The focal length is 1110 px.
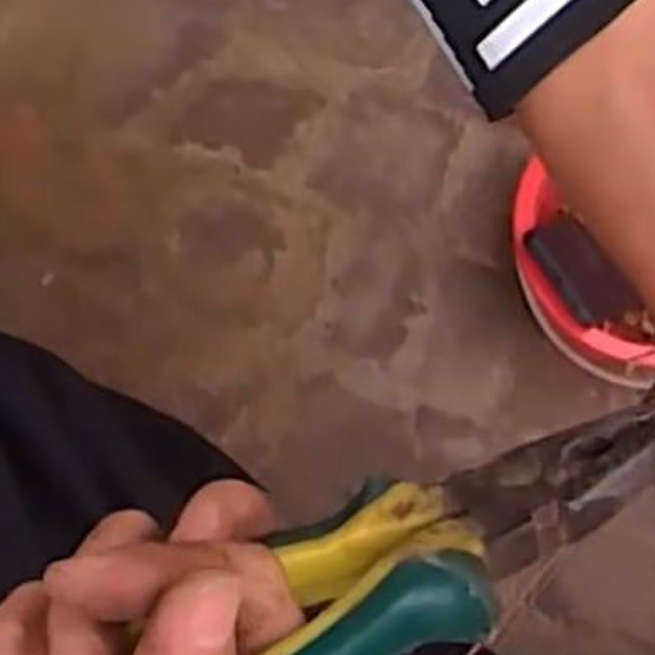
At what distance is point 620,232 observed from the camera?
258mm

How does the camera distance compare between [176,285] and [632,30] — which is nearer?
[632,30]

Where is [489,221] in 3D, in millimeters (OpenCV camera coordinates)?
(126, -81, 856)

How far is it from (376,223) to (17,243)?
287 millimetres

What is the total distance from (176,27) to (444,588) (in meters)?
0.770

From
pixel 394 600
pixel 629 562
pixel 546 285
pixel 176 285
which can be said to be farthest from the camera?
pixel 176 285

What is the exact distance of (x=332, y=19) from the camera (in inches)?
35.97

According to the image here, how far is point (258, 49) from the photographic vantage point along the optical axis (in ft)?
3.006

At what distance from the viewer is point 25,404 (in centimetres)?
45.4

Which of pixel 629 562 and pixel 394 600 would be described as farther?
pixel 629 562

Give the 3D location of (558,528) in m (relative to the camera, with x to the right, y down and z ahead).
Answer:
(0.053, 0.046, 0.252)

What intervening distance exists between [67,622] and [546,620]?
0.600 m

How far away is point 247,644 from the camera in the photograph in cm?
22.2

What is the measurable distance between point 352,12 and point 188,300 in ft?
0.889

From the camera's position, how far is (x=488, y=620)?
0.764 ft

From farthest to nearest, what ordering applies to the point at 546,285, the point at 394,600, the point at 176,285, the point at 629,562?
the point at 176,285 > the point at 629,562 > the point at 546,285 > the point at 394,600

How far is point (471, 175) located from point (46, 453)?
20.27 inches

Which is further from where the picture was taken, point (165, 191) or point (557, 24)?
point (165, 191)

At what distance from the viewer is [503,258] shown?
33.37 inches

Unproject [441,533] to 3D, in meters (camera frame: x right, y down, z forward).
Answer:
(0.025, 0.046, 0.244)

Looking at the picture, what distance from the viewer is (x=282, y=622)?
0.744 feet

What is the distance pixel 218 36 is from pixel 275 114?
8.4 cm

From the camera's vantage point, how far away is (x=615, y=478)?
0.830 feet
